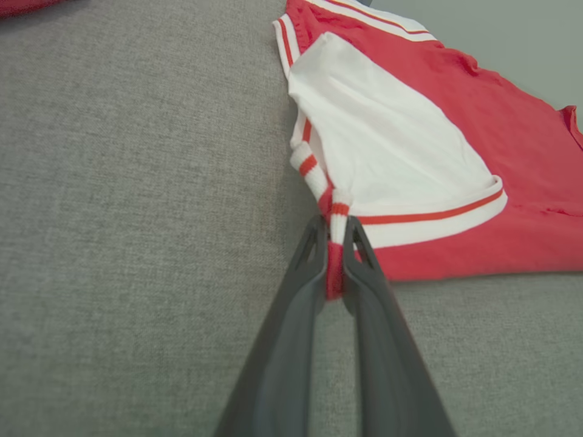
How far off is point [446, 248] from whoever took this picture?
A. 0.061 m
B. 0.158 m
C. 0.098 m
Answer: B
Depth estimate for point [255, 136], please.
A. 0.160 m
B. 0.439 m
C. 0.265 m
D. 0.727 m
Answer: A
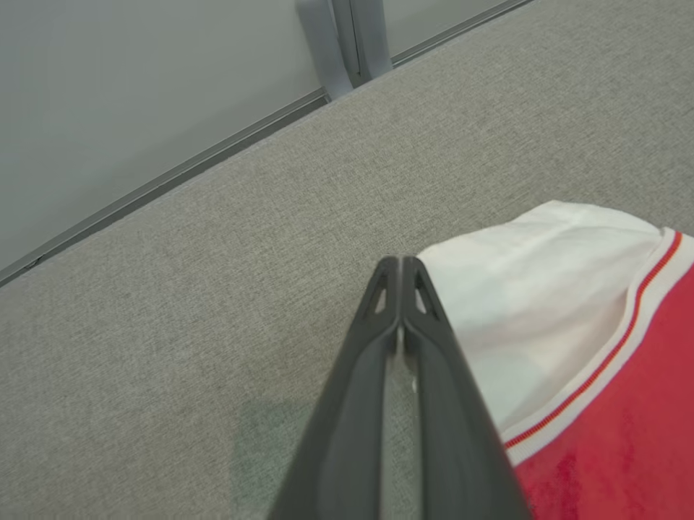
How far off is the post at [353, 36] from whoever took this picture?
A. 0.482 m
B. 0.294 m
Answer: A
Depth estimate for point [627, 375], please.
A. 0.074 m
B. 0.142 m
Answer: B
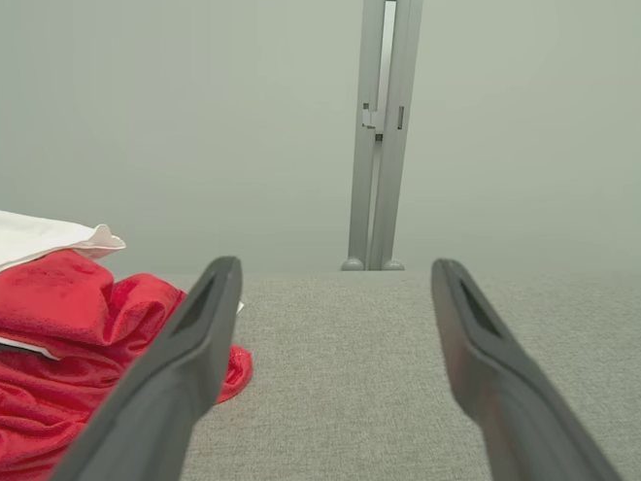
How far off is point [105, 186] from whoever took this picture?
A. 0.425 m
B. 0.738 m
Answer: B
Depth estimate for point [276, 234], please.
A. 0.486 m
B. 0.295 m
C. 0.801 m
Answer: C
